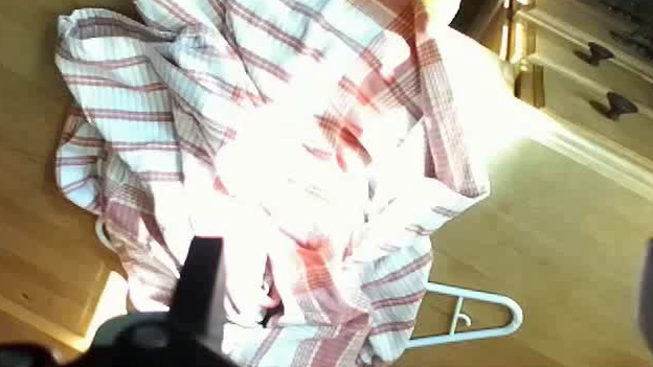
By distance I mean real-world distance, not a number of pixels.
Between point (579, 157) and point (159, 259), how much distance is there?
0.372 meters

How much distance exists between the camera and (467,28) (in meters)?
0.993

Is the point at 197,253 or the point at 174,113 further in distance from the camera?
the point at 174,113

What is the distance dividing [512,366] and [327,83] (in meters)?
0.328

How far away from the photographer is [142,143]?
2.142 feet

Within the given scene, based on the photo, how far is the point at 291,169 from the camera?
65.9 centimetres

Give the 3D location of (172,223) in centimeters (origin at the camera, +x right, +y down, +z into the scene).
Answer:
(-13.4, 3.5, 65.9)

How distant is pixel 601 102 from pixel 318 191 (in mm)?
288

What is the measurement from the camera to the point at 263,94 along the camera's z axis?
2.068 ft

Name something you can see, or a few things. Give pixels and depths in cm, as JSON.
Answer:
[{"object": "striped cloth", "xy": [279, 119], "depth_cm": 64.3}]

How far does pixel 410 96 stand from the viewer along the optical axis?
62.2cm

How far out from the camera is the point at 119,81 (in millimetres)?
642

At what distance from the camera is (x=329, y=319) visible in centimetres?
68.4

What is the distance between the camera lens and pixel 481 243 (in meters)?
0.678

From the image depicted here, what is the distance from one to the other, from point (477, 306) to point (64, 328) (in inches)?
17.92

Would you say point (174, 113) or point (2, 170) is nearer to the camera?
point (174, 113)

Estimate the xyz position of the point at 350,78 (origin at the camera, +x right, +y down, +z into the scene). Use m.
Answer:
(0.018, -0.084, 0.620)

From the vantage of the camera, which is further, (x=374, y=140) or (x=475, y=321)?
(x=475, y=321)
